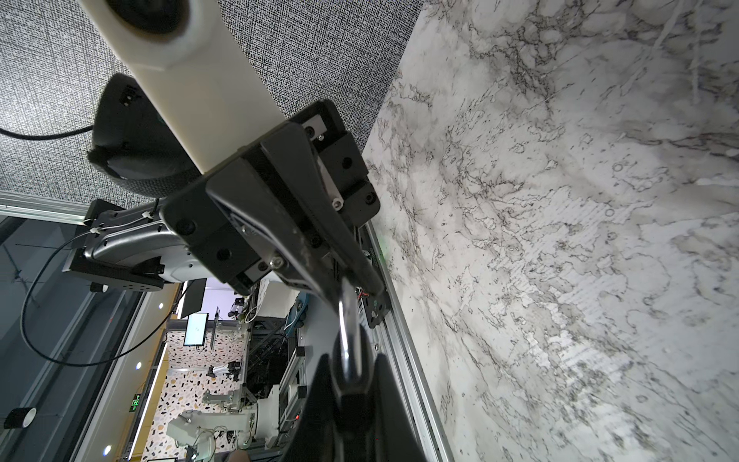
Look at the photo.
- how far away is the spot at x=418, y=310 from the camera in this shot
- 14.0 in
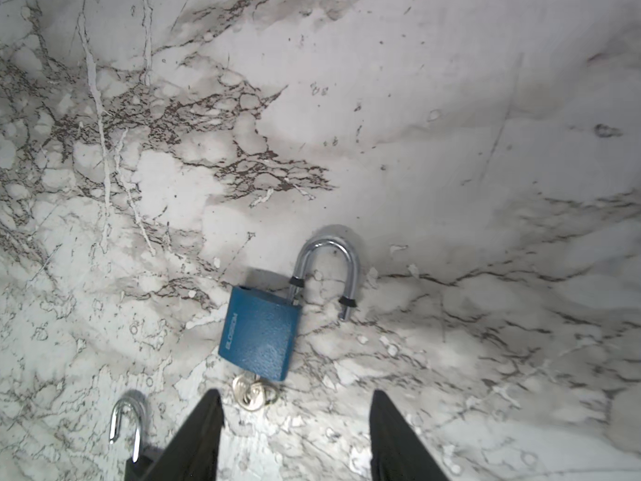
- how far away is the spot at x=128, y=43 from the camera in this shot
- 7.5 in
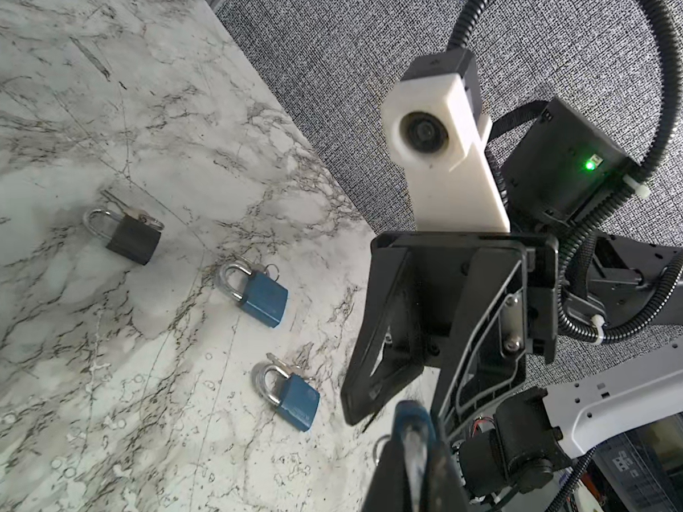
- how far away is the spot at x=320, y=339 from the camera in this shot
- 17.3 in
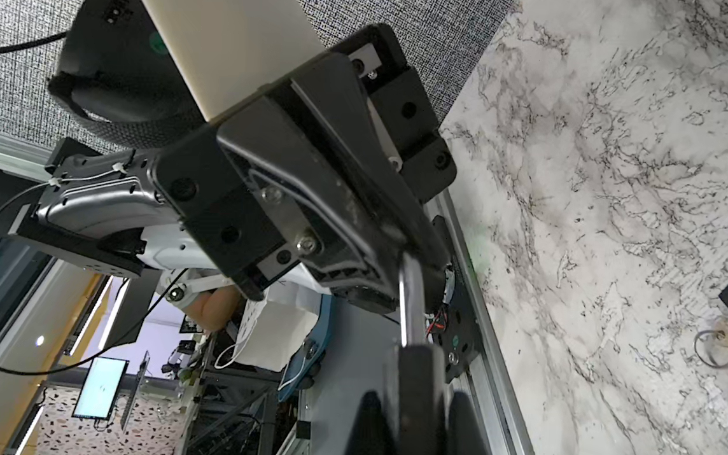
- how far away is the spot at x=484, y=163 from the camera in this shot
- 20.5 in
